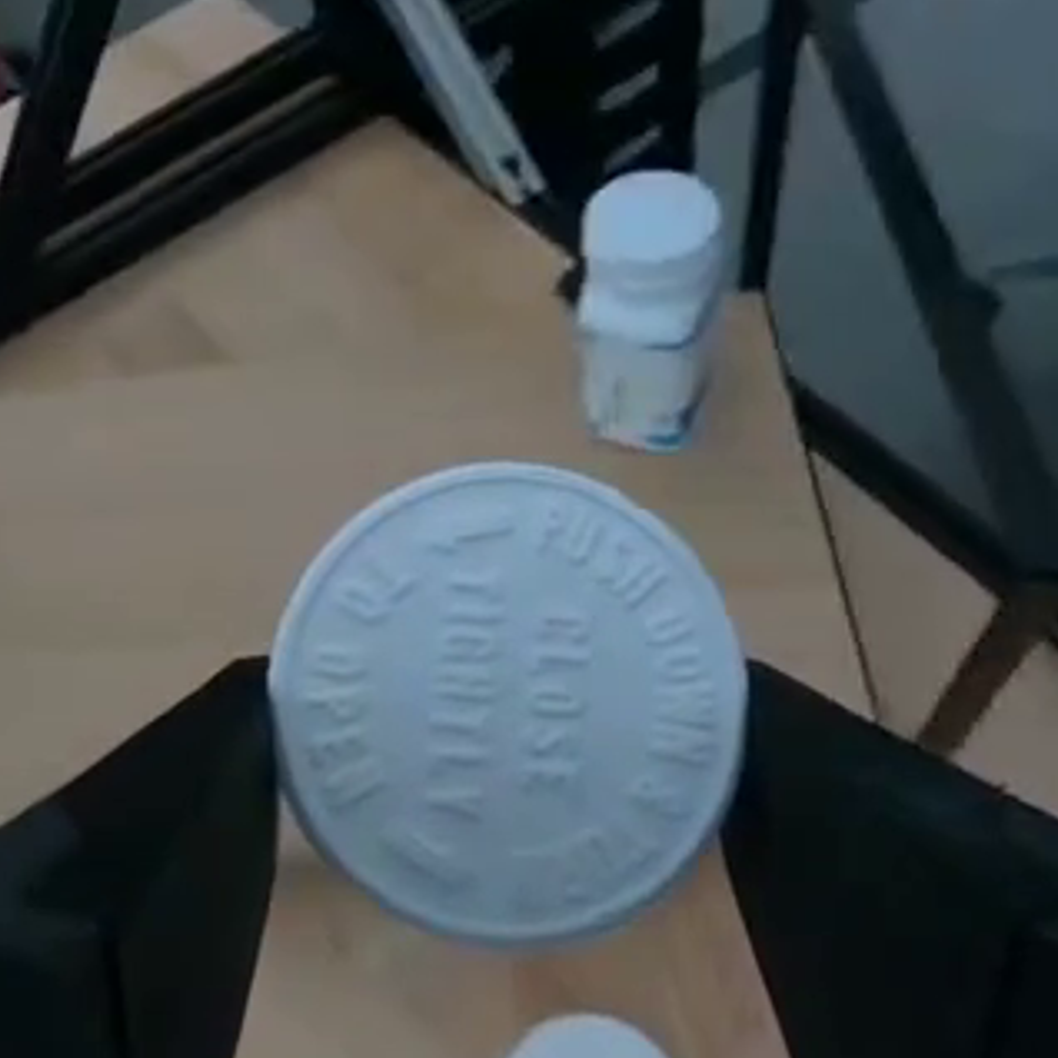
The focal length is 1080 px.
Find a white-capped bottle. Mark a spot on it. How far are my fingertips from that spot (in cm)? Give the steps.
Where the fingertips would meet: pixel (512, 721), depth ≈ 11.0 cm
White-capped bottle: pixel (653, 217), depth ≈ 31.0 cm
Ahead = object depth - fingertip depth = 31.0 - 11.0 = 20.0 cm
Right of the fingertips ≈ 5.9 cm
Down from the fingertips ≈ -11.0 cm
Distance = sqrt(ahead^2 + right^2 + down^2) = sqrt(20.0^2 + 5.9^2 + (-11.0)^2) = 23.6 cm
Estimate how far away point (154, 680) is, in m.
0.36
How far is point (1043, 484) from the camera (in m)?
0.18
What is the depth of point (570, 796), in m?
0.10
